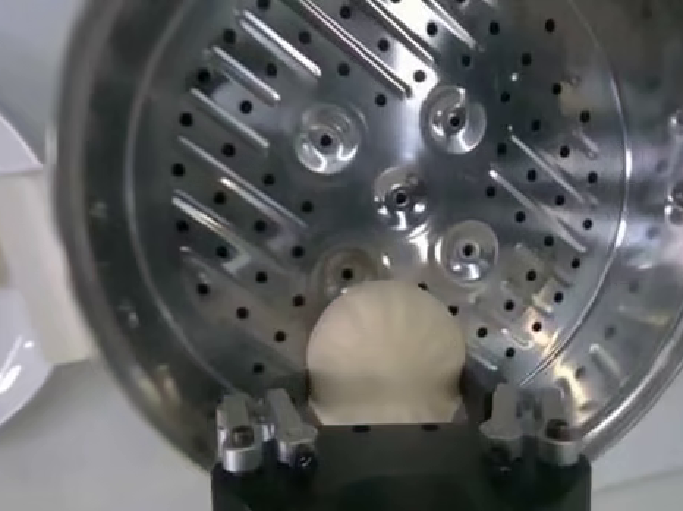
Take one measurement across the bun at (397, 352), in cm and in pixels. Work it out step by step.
True size: about 7.7 cm
Edge pixels: (307, 352), (465, 352)
Size in the image = 465 - 307 = 158 px
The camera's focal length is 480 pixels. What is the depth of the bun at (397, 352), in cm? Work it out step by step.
Distance from the camera = focal length * true size / size in the image = 480 * 7.7 / 158 = 23.4 cm
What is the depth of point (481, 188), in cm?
27.4
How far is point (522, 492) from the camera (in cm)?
13.8
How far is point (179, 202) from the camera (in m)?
0.249
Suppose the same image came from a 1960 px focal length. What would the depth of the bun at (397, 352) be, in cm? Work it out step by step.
Distance from the camera = focal length * true size / size in the image = 1960 * 7.7 / 158 = 95.5 cm
